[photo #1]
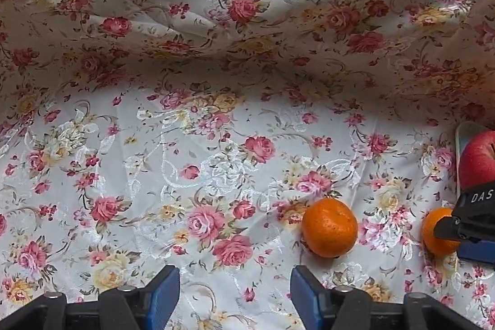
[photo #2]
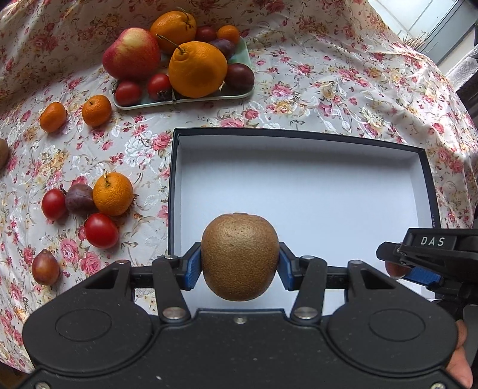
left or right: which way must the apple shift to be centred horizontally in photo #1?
left
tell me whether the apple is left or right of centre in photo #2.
left
